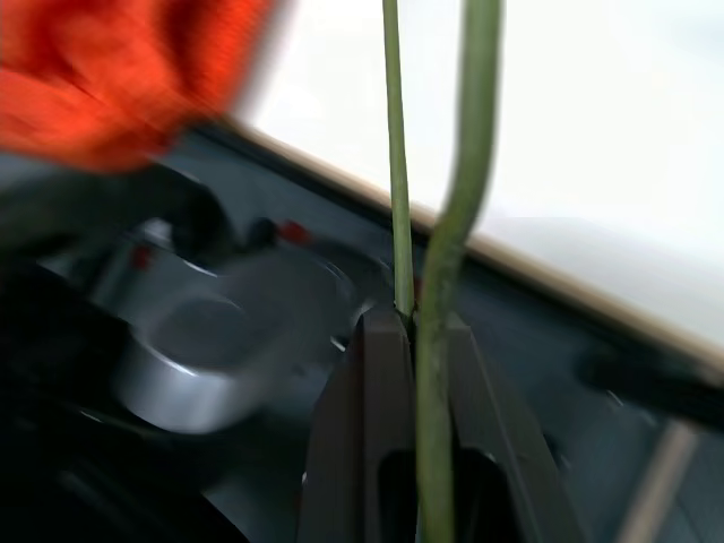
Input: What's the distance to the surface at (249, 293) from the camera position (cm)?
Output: 30.4 cm
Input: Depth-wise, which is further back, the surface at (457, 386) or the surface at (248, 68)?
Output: The surface at (248, 68)
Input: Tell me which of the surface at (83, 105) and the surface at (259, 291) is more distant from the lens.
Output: The surface at (259, 291)
